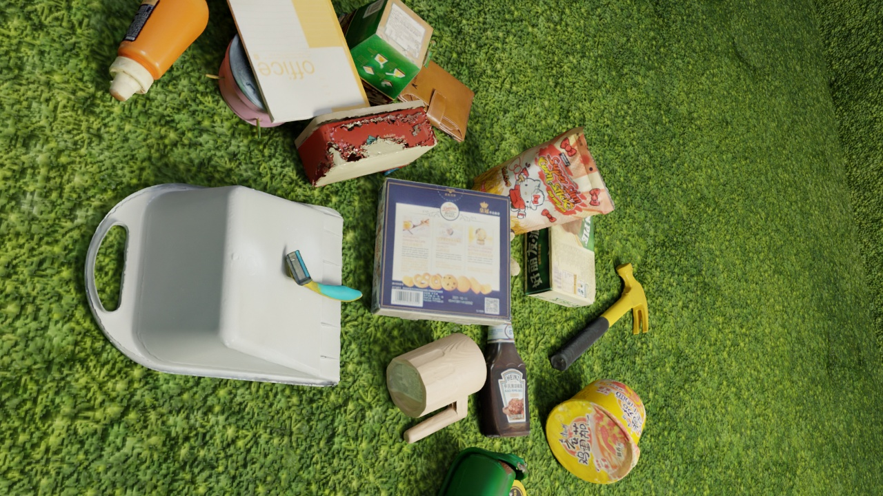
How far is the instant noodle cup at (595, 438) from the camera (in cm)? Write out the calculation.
Edges: (601, 379), (601, 484)
Physical size ≈ 16.3 cm
Size in pixels = 484 - 379 = 105 px
Focal length ≈ 630 px
Depth = focal length · physical size / size in pixels = 630 · 16.3 / 105 = 97.8 cm
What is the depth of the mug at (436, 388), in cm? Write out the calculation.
Edges: (393, 403), (486, 364)
Physical size ≈ 13.0 cm
Size in pixels = √((486 - 393)² + (403 - 364)²) = 101 px
Depth = focal length · physical size / size in pixels = 630 · 13.0 / 101 = 81.1 cm
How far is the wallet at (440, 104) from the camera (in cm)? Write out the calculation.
Edges: (402, 90), (464, 137)
Physical size ≈ 12.0 cm
Size in pixels = √((464 - 402)² + (137 - 90)²) = 78 px
Depth = focal length · physical size / size in pixels = 630 · 12.0 / 78 = 96.9 cm
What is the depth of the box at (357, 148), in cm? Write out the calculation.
Edges: (299, 156), (430, 124)
Physical size ≈ 17.3 cm
Size in pixels = √((430 - 299)² + (156 - 124)²) = 135 px
Depth = focal length · physical size / size in pixels = 630 · 17.3 / 135 = 80.7 cm
